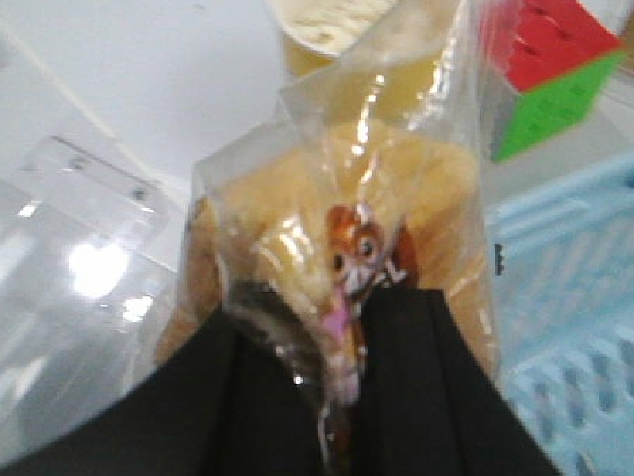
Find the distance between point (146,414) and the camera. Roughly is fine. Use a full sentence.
Point (146,414) has a depth from the camera of 8 centimetres.
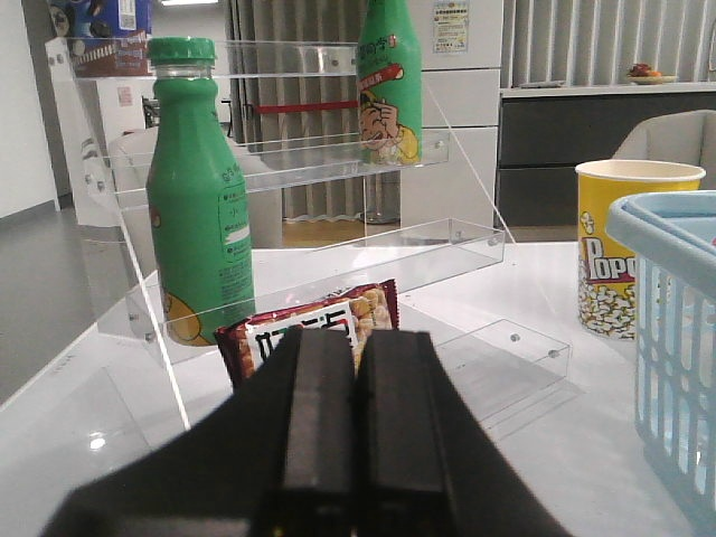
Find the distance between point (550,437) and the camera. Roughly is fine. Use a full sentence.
Point (550,437) has a depth from the camera of 44 centimetres.
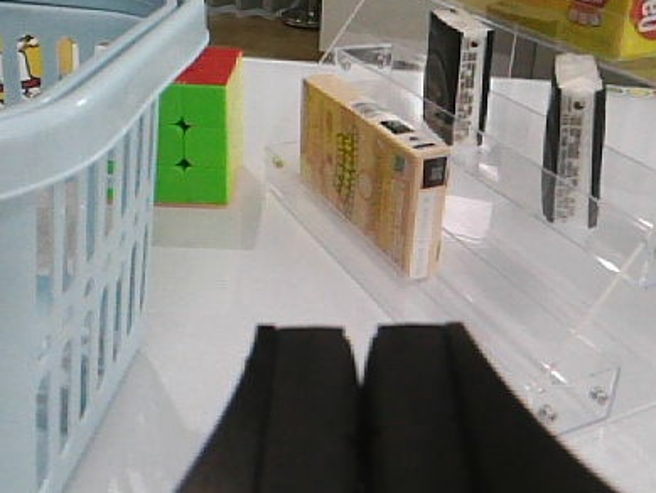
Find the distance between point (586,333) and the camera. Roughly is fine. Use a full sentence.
Point (586,333) has a depth from the camera of 48 centimetres.
